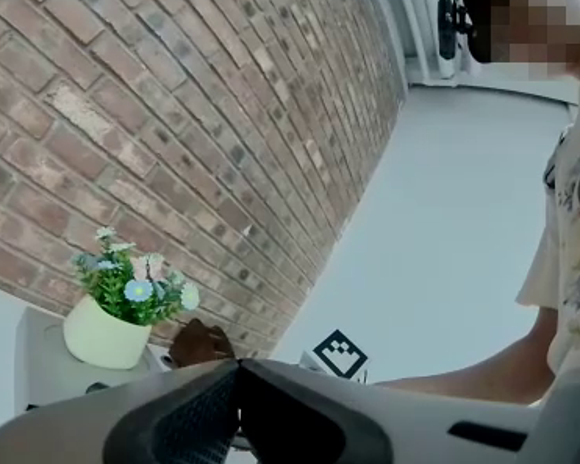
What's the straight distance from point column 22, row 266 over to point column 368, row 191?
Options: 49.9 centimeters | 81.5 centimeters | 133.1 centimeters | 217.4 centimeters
133.1 centimeters
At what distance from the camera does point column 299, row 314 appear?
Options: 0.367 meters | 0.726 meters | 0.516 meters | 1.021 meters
1.021 meters
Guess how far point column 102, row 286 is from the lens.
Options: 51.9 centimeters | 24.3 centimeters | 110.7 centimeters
24.3 centimeters
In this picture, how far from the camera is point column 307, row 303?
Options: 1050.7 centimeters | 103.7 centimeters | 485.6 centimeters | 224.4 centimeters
103.7 centimeters
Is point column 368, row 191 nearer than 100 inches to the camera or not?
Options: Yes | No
Yes
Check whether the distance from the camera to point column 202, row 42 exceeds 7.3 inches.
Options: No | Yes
Yes
